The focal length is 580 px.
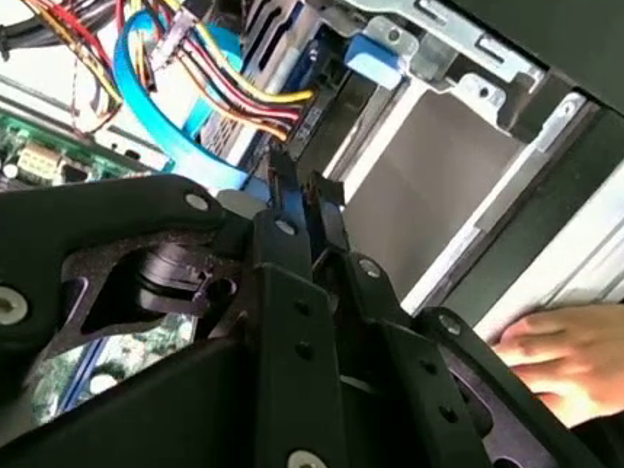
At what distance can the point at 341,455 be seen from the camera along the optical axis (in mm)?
69

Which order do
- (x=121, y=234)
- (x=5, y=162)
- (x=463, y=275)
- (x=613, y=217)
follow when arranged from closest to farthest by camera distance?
(x=121, y=234) → (x=463, y=275) → (x=5, y=162) → (x=613, y=217)

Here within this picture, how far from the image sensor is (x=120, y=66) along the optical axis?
0.530ft

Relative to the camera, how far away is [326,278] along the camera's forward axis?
0.432 ft

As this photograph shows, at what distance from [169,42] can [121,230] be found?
0.088 metres

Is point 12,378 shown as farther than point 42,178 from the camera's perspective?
No

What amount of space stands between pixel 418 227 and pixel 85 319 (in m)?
0.187

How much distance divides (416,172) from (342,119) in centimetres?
10.2

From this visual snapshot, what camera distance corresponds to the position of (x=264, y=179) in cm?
15.7

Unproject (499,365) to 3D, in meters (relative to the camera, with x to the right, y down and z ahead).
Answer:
(0.037, 0.026, 0.117)

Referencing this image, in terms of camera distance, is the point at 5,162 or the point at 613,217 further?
the point at 613,217

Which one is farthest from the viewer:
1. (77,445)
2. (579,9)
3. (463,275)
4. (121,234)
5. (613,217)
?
(613,217)

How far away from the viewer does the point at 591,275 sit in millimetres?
462

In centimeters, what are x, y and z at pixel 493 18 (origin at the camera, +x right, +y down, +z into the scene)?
(4.9, -5.8, 15.9)

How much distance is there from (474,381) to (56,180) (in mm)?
274

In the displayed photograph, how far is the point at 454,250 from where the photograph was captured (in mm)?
205

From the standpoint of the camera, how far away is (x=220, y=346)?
0.284ft

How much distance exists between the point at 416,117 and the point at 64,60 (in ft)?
0.620

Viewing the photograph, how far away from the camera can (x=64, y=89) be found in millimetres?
304

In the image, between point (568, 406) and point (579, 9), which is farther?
point (568, 406)

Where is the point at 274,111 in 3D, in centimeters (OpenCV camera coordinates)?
(-1.2, -3.8, 17.7)

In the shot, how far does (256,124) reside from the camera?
0.180 metres

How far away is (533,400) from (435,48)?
113 mm
